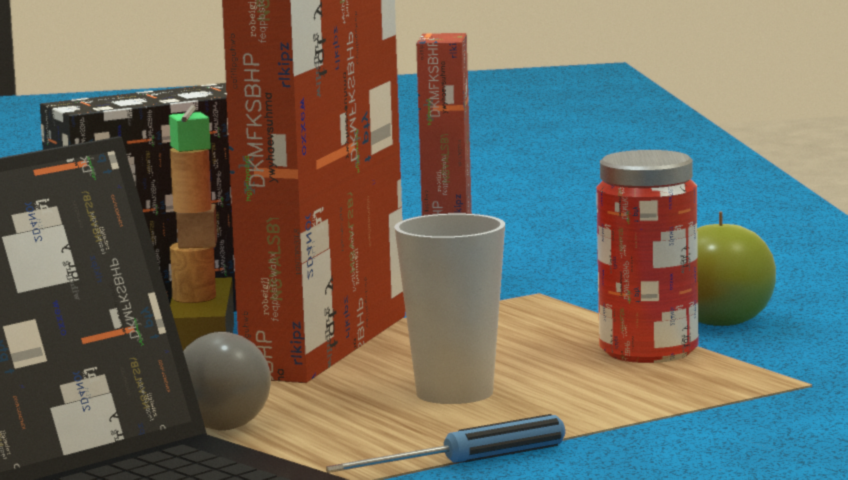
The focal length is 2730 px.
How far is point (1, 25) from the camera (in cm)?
446.7
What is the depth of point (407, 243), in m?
1.775
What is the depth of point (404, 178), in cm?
254.1
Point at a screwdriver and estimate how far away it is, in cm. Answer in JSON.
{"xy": [483, 442], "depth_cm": 166.6}
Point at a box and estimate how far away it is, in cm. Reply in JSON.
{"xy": [444, 123], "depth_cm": 210.5}
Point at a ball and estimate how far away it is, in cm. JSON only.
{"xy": [228, 379], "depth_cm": 172.1}
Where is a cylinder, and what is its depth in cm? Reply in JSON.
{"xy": [192, 274], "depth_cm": 193.5}
